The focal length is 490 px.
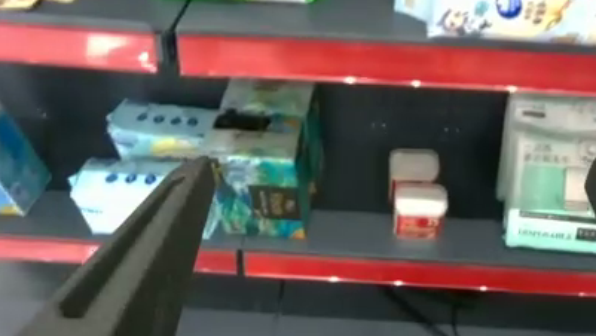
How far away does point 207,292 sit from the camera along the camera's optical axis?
111.1cm

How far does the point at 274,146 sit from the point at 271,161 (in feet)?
0.077

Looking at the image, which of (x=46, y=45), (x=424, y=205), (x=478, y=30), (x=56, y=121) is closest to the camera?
(x=478, y=30)

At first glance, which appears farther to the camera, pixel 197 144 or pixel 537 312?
pixel 537 312

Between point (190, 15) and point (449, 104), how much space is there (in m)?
0.496

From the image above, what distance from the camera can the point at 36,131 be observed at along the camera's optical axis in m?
0.990

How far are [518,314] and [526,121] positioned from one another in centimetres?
50.0

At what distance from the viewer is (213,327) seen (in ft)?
3.459

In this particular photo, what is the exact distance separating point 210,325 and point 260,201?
0.450 m

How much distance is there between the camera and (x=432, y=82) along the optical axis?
49.1 centimetres

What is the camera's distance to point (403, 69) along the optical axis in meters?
0.491

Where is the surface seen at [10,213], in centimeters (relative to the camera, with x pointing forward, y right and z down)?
(85.2, -45.8, 7.5)

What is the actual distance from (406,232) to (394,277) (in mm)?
75

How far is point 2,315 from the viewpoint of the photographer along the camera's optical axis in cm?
108.7

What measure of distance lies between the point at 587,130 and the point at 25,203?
0.930m

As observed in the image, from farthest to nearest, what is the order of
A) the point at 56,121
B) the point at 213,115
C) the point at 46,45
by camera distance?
the point at 56,121 > the point at 213,115 > the point at 46,45

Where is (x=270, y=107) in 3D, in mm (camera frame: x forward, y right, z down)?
(739, -38, -88)

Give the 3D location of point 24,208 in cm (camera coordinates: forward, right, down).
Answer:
(85.4, -43.6, 6.8)

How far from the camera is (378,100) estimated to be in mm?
867

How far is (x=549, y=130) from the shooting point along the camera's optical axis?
767 millimetres

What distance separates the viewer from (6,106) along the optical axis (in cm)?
99.8

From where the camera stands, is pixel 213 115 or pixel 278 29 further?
pixel 213 115
